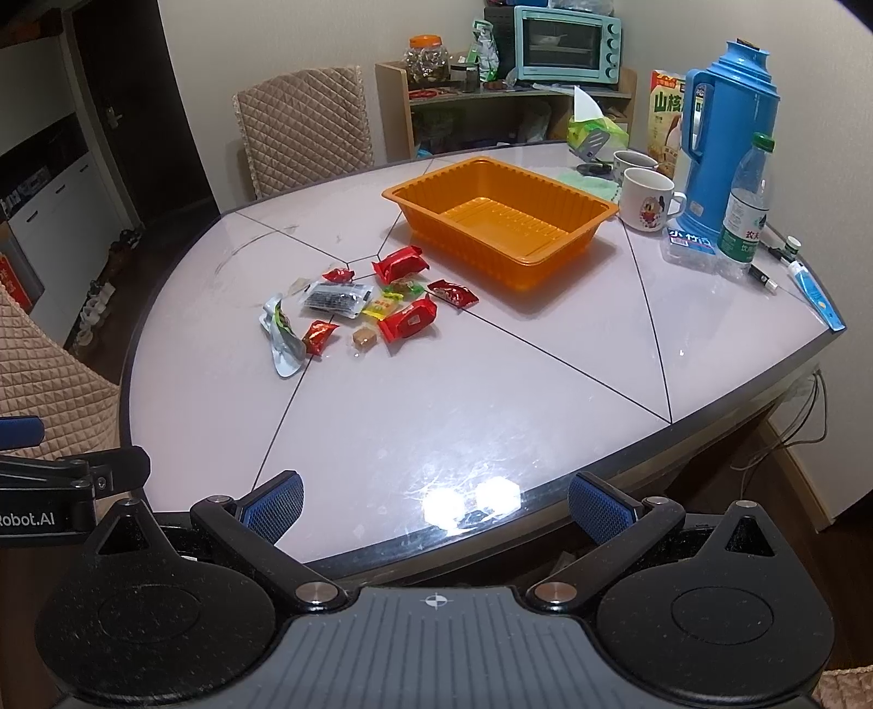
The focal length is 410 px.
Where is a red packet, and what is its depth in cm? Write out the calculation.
Location: (408, 319)
Opposite edges: (381, 336), (436, 306)
Size in the image = √((436 - 381)² + (336 - 306)²) = 63 px
Actual size ≈ 6.7 cm
Depth = focal length · actual size / size in the image = 410 · 6.7 / 63 = 43.6 cm
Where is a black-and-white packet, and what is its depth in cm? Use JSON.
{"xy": [334, 299], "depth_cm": 46.4}
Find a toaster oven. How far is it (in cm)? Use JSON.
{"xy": [567, 40], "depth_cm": 104.5}
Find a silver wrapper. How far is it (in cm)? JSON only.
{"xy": [282, 338], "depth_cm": 43.0}
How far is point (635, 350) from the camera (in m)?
0.411
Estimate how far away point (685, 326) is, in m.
0.428
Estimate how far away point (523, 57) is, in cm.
105.4
